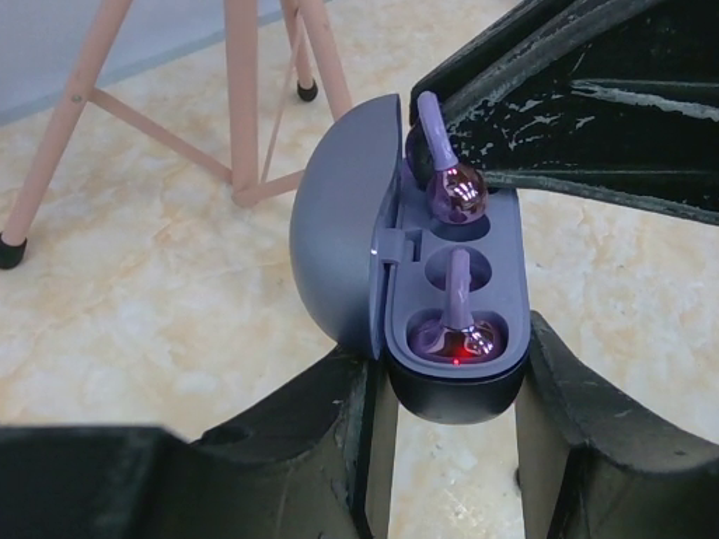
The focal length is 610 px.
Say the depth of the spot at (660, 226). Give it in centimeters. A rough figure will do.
57 centimeters
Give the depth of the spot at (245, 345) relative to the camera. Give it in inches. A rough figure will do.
18 inches
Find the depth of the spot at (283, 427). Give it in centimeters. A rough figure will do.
8 centimeters
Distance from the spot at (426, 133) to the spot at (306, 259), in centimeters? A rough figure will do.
4 centimeters
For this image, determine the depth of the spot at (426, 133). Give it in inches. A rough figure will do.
5 inches
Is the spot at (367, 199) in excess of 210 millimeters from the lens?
no
